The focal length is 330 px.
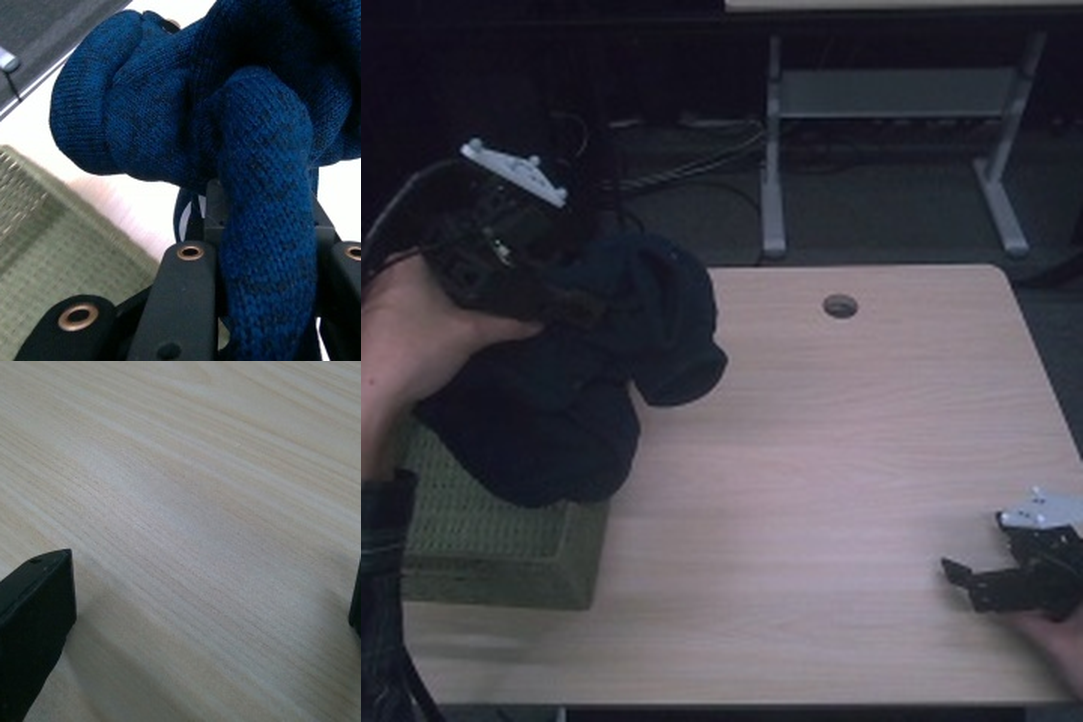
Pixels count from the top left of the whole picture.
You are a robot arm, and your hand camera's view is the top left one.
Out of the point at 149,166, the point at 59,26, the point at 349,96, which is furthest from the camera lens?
the point at 59,26

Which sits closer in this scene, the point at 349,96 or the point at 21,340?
the point at 349,96

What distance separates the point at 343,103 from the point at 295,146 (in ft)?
0.126

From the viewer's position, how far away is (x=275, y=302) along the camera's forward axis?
0.210ft

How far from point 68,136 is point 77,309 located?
0.075 metres

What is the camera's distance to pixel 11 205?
397mm

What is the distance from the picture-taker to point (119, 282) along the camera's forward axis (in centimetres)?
38.7

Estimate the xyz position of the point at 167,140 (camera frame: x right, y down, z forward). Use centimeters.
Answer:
(-0.4, -1.3, 10.9)

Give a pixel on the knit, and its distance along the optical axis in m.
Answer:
(261, 113), 0.072 m

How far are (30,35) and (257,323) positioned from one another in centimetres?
174.2

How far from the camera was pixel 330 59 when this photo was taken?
96 mm

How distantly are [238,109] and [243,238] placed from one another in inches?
1.19

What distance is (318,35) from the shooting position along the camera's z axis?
0.088 m

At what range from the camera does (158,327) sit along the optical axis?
55mm

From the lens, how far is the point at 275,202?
0.070m

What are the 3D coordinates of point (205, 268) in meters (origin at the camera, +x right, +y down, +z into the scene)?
(0.006, 0.019, 0.072)

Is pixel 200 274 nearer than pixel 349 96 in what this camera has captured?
Yes

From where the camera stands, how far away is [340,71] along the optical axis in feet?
0.316
